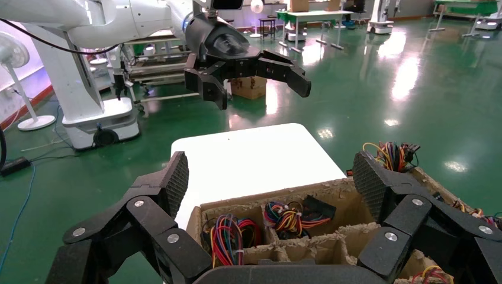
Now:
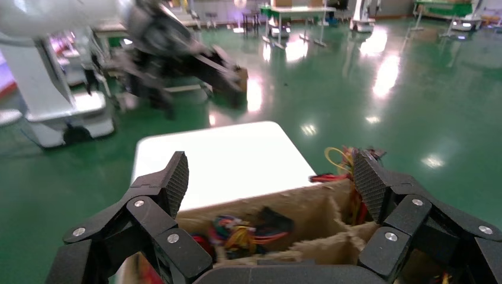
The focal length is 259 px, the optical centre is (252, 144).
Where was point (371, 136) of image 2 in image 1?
[392, 138]
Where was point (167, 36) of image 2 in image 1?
[228, 42]
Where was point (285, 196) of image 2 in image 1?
[326, 186]
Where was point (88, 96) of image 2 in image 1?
[117, 101]
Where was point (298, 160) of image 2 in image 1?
[324, 159]
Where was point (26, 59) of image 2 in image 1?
[63, 66]
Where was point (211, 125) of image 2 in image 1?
[231, 128]
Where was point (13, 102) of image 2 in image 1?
[48, 107]
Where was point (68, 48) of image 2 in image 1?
[93, 55]
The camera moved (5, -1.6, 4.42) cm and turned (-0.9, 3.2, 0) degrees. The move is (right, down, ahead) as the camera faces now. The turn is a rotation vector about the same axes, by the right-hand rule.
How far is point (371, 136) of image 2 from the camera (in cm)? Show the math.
Same point in image 1: (392, 138)
Lens distortion: small
Without the rotation = (392, 138) rotated by (0.9, -3.2, 0) degrees = (374, 134)
Parallax in x = 374 - 371 = 3 px, too small to triangulate
Depth ≈ 235.3 cm
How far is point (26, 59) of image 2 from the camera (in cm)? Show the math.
Same point in image 1: (63, 66)
Lens distortion: small
Without the rotation = (63, 66) rotated by (0.9, -3.2, 0) degrees = (39, 58)
Parallax in x = 39 - 26 = 13 px
Pixels from centre = 39 - 252 = -213 px
Depth = (focal length · move right - pixels from centre · move ahead) / parallax = (259 · 5 - (-213) · 4.42) / 13 = (1295 - (-941.46)) / 13 = 2236.46 / 13 = 172.0 cm
